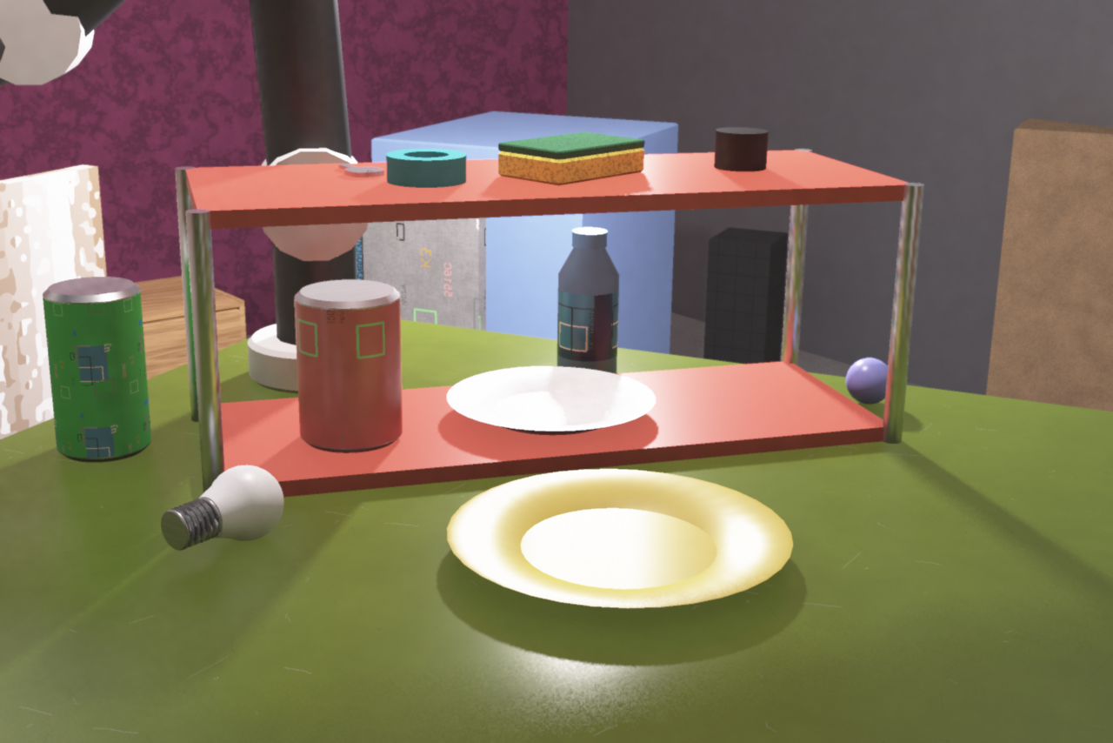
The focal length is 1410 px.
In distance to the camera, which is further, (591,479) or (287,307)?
(287,307)

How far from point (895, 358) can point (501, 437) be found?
0.977 feet

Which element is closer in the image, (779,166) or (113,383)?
(113,383)

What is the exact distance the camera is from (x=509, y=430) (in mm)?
1049

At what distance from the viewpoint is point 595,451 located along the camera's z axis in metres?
1.007

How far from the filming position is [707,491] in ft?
3.063

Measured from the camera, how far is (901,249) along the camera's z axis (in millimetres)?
1026

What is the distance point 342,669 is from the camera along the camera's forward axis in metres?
0.724

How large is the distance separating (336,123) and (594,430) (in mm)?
328

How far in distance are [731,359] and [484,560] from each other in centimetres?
359.4

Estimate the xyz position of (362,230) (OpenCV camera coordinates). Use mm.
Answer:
(-157, -114, 1139)

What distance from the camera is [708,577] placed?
81.5 centimetres

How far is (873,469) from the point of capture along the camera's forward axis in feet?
3.325

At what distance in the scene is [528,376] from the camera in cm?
114.0

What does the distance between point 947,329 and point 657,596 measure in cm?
363.2

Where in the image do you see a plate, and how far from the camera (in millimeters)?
[619,538], 878 millimeters

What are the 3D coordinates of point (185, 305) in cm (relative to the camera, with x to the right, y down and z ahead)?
(-28.0, -5.0, 106.8)

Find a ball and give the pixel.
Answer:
[867, 381]

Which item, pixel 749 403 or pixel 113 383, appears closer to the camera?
pixel 113 383
